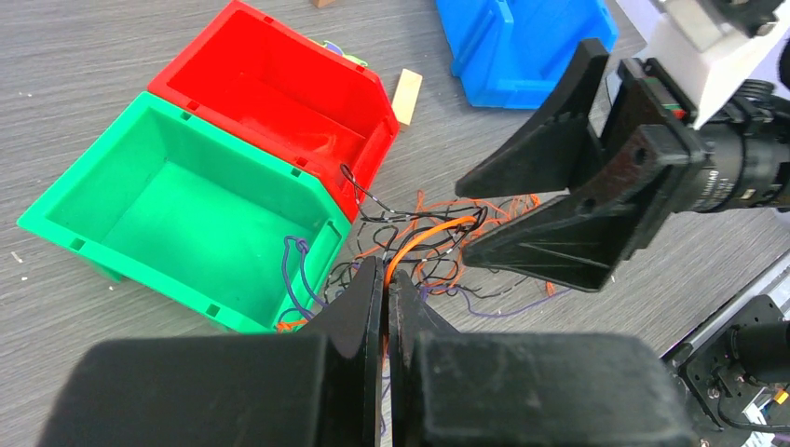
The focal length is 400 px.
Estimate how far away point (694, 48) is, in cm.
16.8
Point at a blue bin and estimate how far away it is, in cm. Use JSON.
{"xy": [522, 62], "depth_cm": 54.5}
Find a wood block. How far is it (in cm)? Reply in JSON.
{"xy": [404, 101], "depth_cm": 44.2}
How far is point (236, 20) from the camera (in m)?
0.344
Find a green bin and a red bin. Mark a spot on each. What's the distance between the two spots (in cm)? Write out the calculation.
Green bin: at (176, 205), depth: about 34.1 cm
Red bin: at (289, 97), depth: about 41.3 cm
Offset across the image: about 13.8 cm
Depth offset = 41.3 - 34.1 = 7.2 cm
Straight-line distance = sqrt(offset across the image^2 + depth offset^2) = sqrt(13.8^2 + 7.2^2) = 15.6 cm
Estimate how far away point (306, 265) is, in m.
0.314
